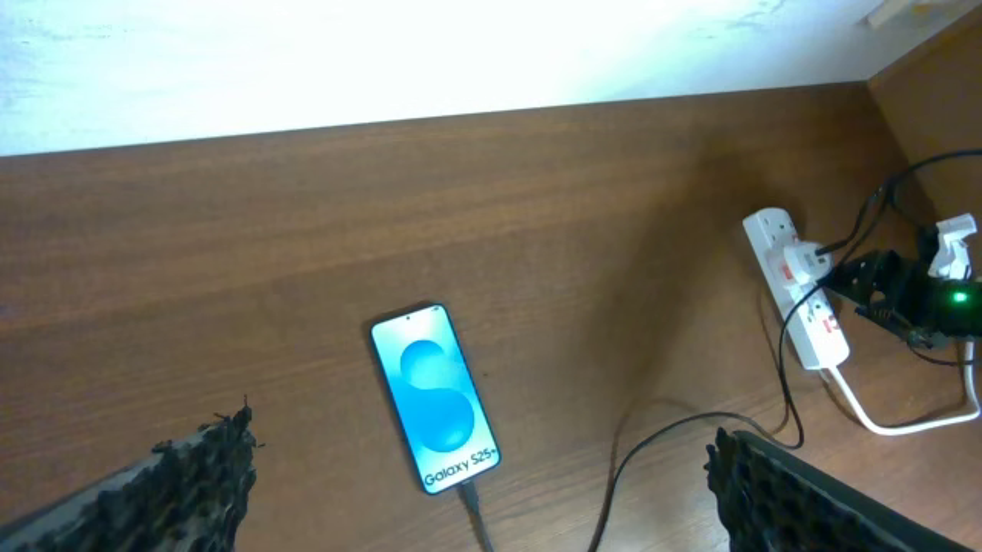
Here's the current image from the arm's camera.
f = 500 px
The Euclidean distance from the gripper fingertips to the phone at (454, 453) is 36.7 centimetres.
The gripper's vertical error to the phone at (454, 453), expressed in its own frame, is 26.2 centimetres down.
